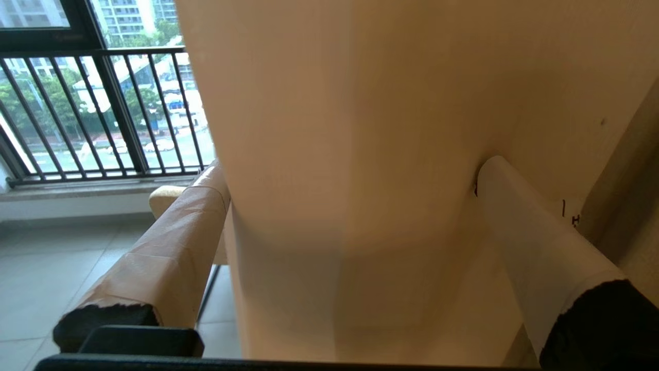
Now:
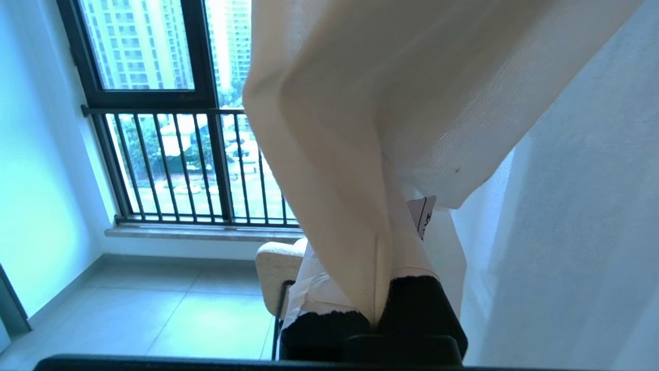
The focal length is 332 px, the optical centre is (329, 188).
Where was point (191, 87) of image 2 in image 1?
[66, 24]
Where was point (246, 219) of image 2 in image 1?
[161, 170]
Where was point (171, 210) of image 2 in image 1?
[74, 167]
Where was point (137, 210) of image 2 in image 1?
[33, 170]
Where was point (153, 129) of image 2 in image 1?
[30, 77]
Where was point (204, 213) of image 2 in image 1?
[113, 167]
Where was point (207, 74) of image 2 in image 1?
[82, 9]
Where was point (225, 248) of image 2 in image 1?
[142, 201]
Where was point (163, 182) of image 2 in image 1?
[59, 138]
